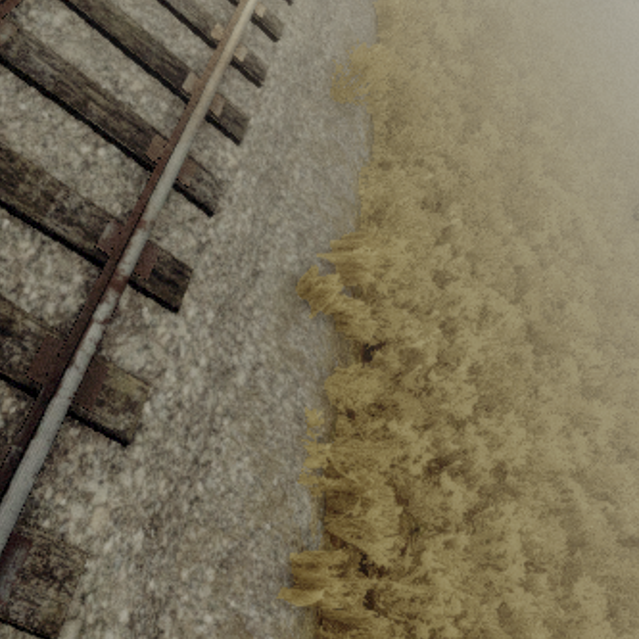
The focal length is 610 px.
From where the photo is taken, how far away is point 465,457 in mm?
6518

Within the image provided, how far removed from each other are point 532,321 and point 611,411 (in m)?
1.72

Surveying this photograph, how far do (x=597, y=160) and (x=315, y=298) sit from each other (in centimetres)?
1268

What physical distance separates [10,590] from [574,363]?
26.1ft

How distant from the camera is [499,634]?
5789 millimetres

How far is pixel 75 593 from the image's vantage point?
284 centimetres

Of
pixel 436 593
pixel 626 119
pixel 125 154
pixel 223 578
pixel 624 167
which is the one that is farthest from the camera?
pixel 626 119

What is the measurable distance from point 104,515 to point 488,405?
5.25 metres

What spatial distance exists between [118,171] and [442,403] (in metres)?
3.94

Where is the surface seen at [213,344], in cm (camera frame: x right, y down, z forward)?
(-74, 17, 418)

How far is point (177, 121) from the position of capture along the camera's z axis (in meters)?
4.84

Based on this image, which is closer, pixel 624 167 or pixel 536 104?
pixel 536 104

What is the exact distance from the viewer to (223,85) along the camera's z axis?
18.1 ft

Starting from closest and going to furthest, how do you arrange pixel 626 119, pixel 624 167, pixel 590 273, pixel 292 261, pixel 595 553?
pixel 292 261 < pixel 595 553 < pixel 590 273 < pixel 624 167 < pixel 626 119

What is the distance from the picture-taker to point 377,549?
475 centimetres

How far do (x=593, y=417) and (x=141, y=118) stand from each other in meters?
6.69

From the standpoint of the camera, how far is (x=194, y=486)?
146 inches

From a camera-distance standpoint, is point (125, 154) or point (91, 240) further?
point (125, 154)

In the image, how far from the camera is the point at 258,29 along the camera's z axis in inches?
254

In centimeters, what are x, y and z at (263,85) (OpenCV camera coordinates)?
(-57, -234, 602)

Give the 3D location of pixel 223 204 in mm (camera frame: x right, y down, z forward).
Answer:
(-777, -923, 4807)

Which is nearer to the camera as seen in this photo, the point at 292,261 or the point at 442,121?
the point at 292,261

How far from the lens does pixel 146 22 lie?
5.12 metres
